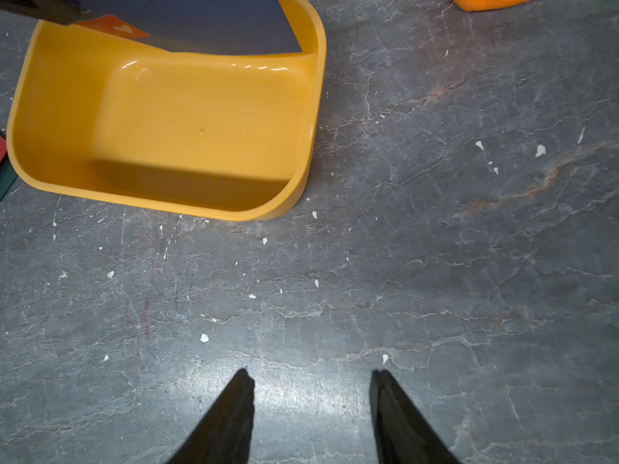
**Question:** What's farther from the viewpoint: the surface at (156,125) or the surface at (551,316)?
A. the surface at (551,316)
B. the surface at (156,125)
**Answer:** B

**Question:** Would you say the surface at (97,267) or the surface at (530,148) is farther from the camera?
A. the surface at (97,267)
B. the surface at (530,148)
**Answer:** A

**Question:** How far does the surface at (551,316) sit from the surface at (335,429)?
A. 0.190 meters
B. 0.091 meters
C. 0.044 meters
**Answer:** A

**Question:** What's the straight distance from the surface at (50,43) over to the surface at (156,125)?
A. 0.351 meters
B. 0.179 meters
C. 0.091 meters
**Answer:** C

**Question:** Find which of the surface at (38,434) and the surface at (335,429) lies farther from the camera.
A. the surface at (38,434)
B. the surface at (335,429)
**Answer:** A

**Question:** Could you estimate how far the surface at (50,43) is from the camera?
A. 0.222 meters
B. 0.116 meters
**Answer:** A

